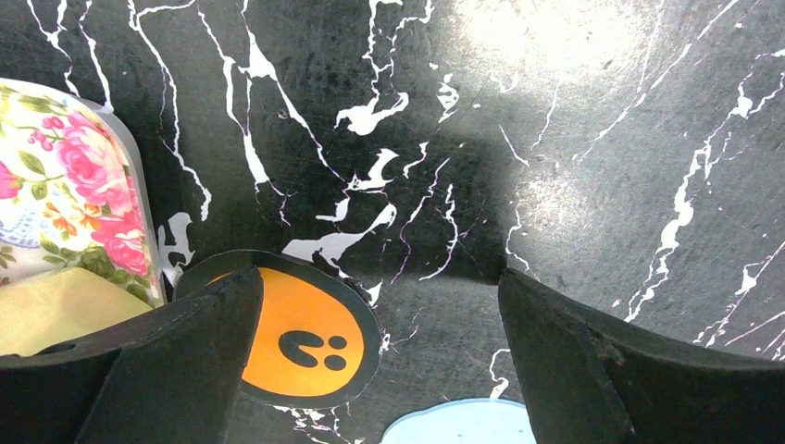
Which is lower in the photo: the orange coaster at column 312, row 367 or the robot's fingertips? The orange coaster at column 312, row 367 is lower in the photo.
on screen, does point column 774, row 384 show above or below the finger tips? In the photo, point column 774, row 384 is below the finger tips.
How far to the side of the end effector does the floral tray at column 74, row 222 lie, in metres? 0.108 metres to the left.
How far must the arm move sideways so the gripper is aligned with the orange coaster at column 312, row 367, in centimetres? Looks like 3.0 centimetres to the left.
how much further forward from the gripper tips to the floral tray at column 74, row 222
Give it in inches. 0.3 inches more.
